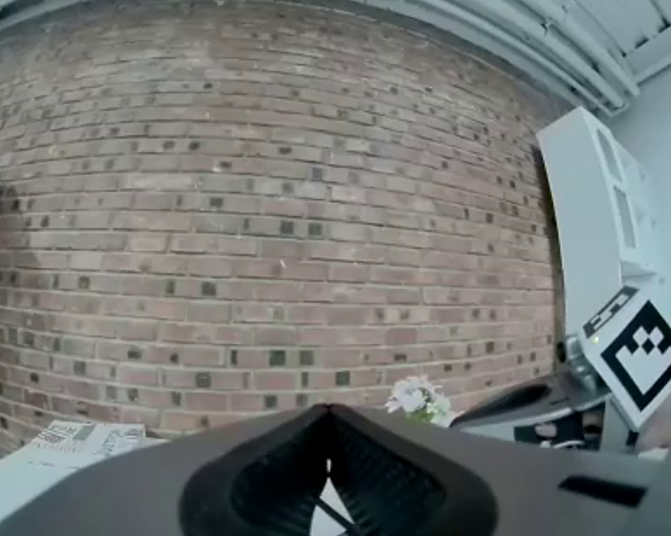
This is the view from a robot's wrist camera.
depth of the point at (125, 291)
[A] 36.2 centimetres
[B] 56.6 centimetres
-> B
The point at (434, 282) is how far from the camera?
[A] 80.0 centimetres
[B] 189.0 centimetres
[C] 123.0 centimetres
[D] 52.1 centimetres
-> A
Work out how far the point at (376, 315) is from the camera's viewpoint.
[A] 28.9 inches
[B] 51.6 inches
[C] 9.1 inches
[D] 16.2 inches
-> A
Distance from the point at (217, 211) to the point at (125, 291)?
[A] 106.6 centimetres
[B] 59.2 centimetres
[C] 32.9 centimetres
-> C
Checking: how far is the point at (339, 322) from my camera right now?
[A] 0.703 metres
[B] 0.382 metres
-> A
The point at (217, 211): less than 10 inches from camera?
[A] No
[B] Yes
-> A
